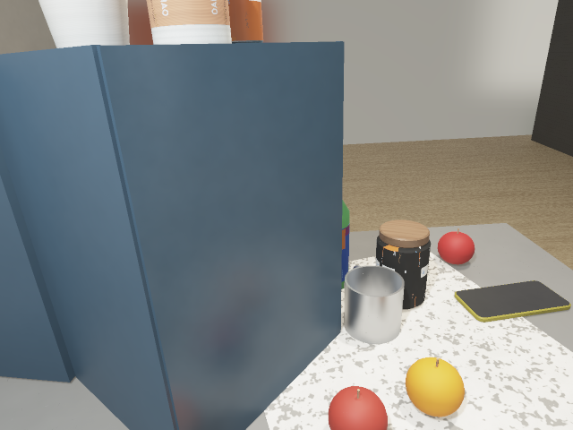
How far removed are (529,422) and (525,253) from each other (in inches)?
16.66

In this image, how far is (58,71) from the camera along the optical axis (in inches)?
10.36

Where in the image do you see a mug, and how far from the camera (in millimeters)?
(373,311), 523 millimeters

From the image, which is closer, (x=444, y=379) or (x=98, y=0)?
(x=98, y=0)

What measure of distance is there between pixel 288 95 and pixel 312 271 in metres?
0.209

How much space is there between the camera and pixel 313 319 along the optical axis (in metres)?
0.498

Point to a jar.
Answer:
[406,256]

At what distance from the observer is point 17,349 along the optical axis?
49.0 cm

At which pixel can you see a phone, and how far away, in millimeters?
(510,301), 606 millimeters

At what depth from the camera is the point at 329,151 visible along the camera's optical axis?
44.5 centimetres

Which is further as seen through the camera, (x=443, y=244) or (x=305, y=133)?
(x=443, y=244)

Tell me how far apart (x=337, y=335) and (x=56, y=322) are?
365 millimetres

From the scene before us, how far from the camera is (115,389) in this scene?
0.419m

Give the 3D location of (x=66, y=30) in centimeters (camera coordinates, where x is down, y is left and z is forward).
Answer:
(-14.9, 17.7, 31.5)

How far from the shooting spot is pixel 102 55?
0.230 meters

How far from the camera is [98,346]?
1.337 feet

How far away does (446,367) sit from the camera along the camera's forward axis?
1.393ft

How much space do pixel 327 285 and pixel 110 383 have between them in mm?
273

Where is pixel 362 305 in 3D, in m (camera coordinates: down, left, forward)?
(0.123, -0.103, 0.527)

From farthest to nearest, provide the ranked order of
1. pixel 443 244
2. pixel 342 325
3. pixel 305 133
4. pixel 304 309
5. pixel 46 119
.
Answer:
pixel 443 244 → pixel 342 325 → pixel 304 309 → pixel 305 133 → pixel 46 119
